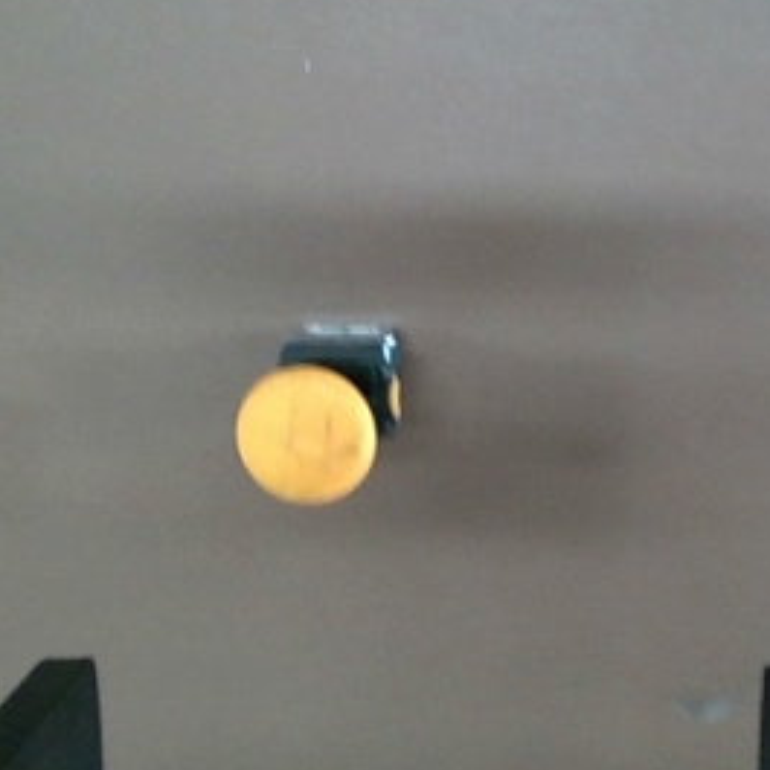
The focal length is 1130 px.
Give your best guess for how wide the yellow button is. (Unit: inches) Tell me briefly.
Approximately 1.6 inches.
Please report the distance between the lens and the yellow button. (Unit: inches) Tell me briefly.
Roughly 12.4 inches from the viewpoint.
